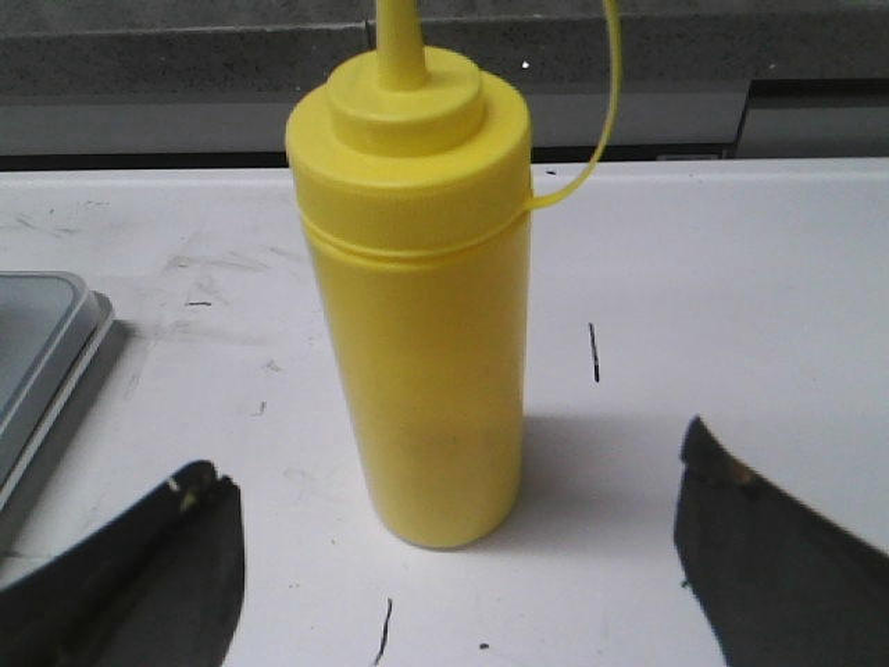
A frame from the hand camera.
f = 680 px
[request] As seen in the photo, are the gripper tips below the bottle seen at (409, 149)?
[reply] yes
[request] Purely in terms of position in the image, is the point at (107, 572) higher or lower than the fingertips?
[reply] lower
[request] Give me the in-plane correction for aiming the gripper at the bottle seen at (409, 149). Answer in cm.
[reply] 1.0 cm left; 5.2 cm up
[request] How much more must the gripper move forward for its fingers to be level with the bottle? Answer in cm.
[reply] 5.8 cm
